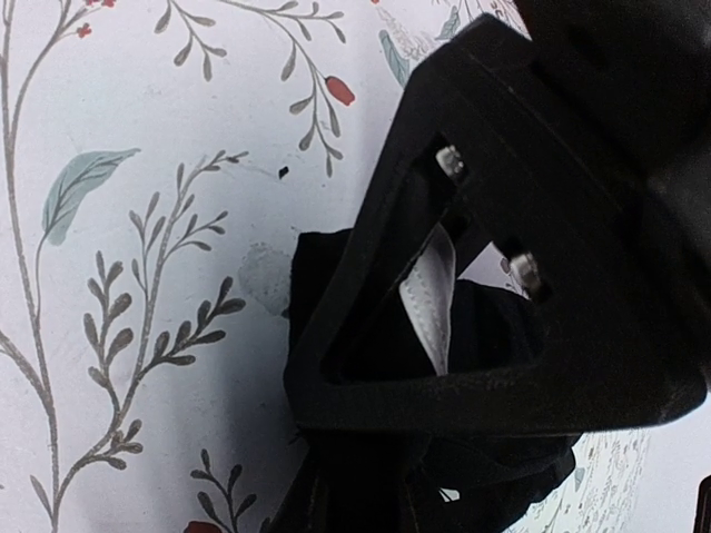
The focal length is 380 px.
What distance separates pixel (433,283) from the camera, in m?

0.078 meters

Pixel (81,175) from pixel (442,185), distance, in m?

0.076 meters

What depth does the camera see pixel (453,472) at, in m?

0.087 meters

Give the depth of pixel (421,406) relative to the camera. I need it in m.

0.057 meters

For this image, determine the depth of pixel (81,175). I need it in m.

0.067 meters

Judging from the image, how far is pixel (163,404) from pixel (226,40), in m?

0.094 meters

